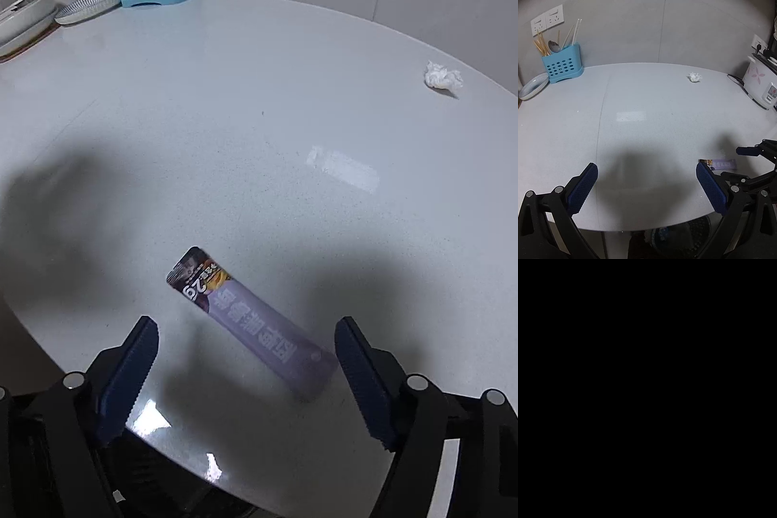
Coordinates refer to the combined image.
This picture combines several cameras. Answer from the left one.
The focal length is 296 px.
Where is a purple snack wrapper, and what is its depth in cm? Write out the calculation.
Location: (257, 326)
Endpoints: (238, 341), (268, 304)
Span in pixels = sqrt((268 - 238)**2 + (341 - 304)**2) = 48 px
Real span ~ 2.5 cm
Distance = focal length * real span / span in pixels = 296 * 2.5 / 48 = 15.4 cm
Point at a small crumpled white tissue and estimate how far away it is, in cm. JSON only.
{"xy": [442, 74], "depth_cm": 23.7}
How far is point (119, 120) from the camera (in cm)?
23.3
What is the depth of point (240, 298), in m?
0.157
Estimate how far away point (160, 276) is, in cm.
17.0
